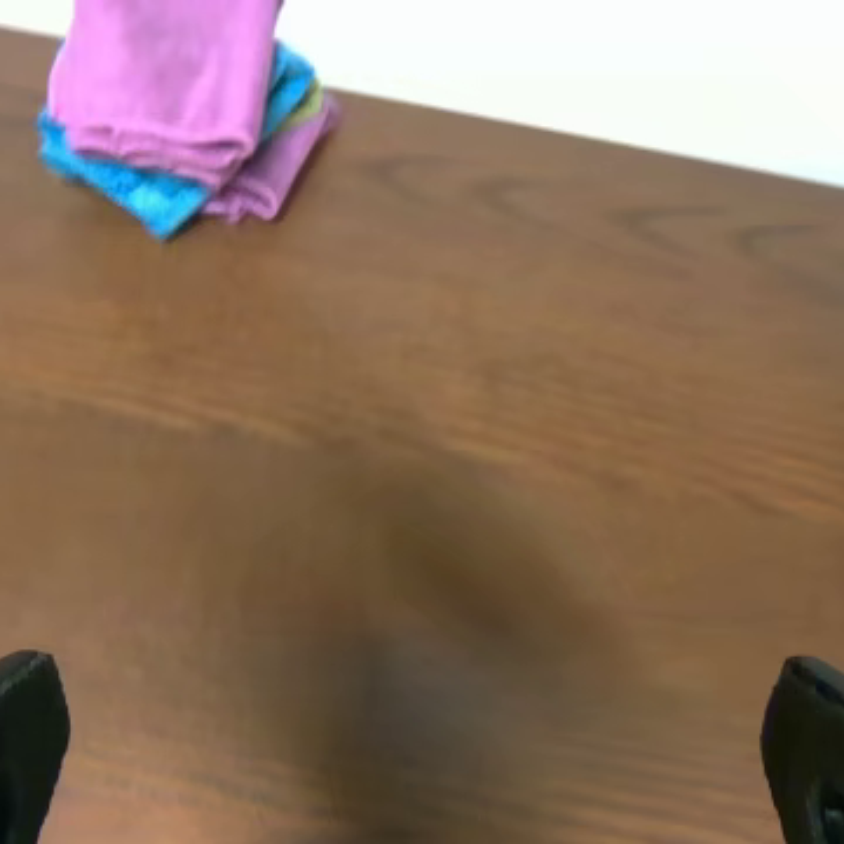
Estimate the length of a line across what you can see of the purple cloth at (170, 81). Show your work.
Real size ≈ 12.0 cm
Opposite edges: (55, 62), (265, 97)
Size in pixels = √((265 - 55)² + (97 - 62)²) = 213 px
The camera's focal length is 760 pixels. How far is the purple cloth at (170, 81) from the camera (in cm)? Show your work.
Distance from the camera = focal length × real size / size in pixels = 760 × 12.0 / 213 = 42.8 cm
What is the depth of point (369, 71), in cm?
62.7
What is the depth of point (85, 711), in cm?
32.0
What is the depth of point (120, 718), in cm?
32.1
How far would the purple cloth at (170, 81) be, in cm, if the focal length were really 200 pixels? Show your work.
Distance from the camera = focal length × real size / size in pixels = 200 × 12.0 / 213 = 11.3 cm
